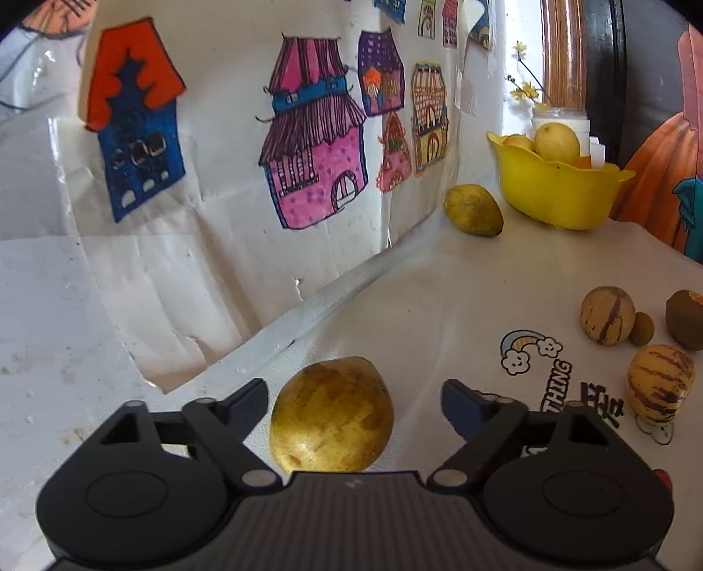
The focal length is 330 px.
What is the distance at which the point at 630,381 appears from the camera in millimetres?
151

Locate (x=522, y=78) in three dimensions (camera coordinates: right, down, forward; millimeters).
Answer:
(252, -341, 355)

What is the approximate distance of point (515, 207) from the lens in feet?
1.29

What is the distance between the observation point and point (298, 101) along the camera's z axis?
146mm

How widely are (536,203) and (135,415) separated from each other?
43.6cm

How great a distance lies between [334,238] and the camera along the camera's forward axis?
0.667ft

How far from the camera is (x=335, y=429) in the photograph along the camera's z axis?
0.12 meters

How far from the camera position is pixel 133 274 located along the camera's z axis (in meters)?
0.11

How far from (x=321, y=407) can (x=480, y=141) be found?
0.42 meters

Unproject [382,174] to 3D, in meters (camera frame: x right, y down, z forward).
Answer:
(0.019, -0.092, 0.216)

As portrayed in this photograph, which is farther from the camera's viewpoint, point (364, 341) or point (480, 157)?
point (480, 157)

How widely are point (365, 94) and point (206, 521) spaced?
0.22m

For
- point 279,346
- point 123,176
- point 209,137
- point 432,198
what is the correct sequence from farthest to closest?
point 432,198, point 279,346, point 209,137, point 123,176

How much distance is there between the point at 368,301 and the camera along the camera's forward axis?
0.25m

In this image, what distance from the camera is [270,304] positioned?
0.17 meters

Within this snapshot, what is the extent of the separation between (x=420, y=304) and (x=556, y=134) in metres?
0.26

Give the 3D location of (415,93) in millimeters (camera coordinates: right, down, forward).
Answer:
(50, -173, 224)

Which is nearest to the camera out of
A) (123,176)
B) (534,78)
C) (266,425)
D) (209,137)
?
(123,176)

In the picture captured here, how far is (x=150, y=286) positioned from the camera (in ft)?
0.39

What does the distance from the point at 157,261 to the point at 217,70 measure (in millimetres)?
88

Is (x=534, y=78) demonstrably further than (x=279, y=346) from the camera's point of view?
Yes

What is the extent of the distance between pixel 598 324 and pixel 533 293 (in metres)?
0.07

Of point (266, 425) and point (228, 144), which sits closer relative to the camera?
point (228, 144)
